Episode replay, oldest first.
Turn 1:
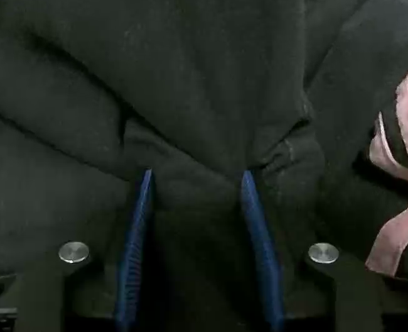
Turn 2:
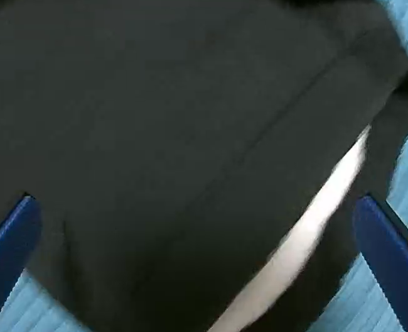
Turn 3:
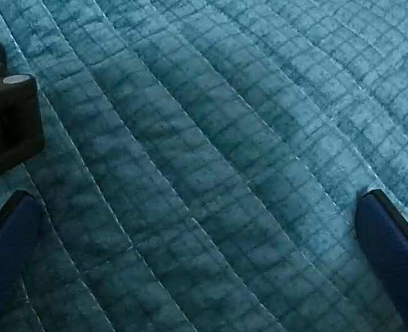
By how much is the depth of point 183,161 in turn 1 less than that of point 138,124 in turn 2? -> 0.037 m
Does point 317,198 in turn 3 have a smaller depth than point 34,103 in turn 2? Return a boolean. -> True
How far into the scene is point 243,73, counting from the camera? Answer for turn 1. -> 0.122 m
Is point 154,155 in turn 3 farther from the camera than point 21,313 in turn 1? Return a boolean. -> True
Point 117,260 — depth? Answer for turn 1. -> 0.086 m
